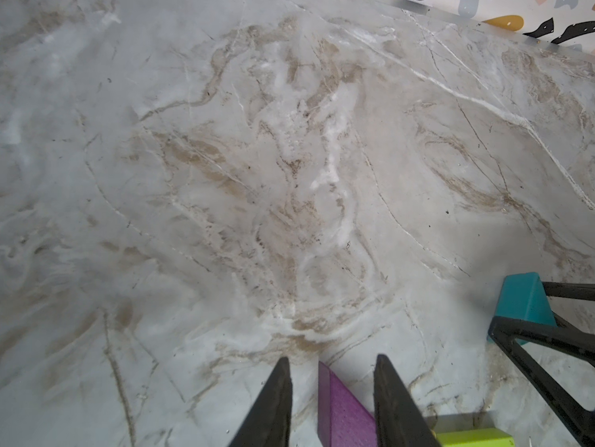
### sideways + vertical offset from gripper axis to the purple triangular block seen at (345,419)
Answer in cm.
0.7cm right / 6.9cm down.

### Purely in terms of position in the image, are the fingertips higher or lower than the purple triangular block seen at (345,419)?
Higher.

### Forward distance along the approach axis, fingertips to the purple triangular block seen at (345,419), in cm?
About 2.1cm.

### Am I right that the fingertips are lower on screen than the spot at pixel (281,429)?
No.

